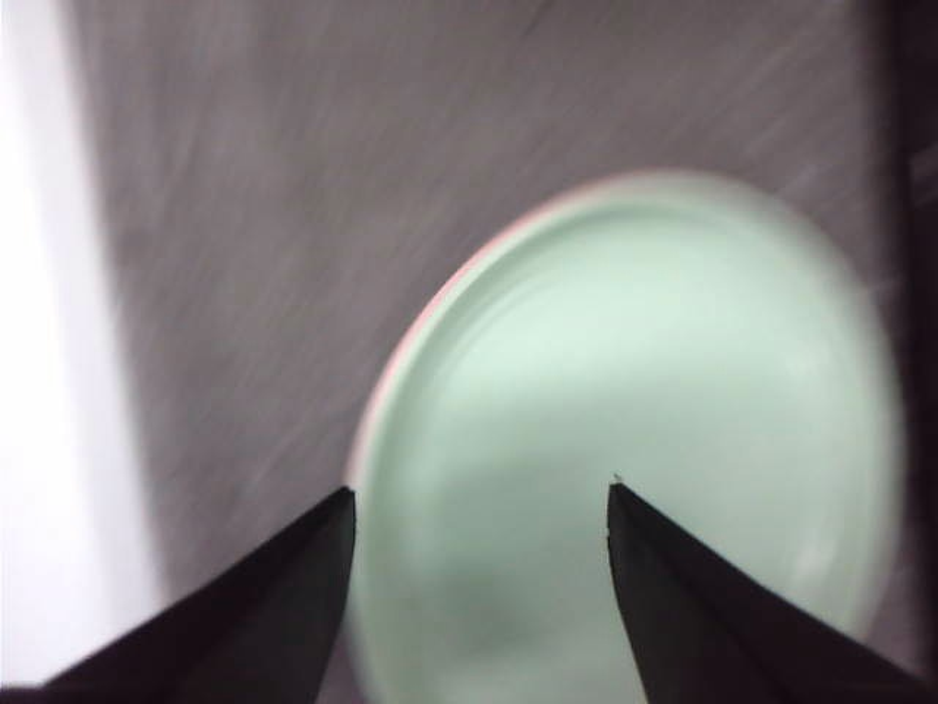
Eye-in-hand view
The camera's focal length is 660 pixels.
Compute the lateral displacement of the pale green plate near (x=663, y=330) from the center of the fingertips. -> It's 6.9 centimetres to the right.
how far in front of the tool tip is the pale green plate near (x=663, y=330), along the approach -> 13.2 centimetres in the pointing direction.
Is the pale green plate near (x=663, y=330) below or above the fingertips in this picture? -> The pale green plate near (x=663, y=330) appears above the fingertips in the picture.
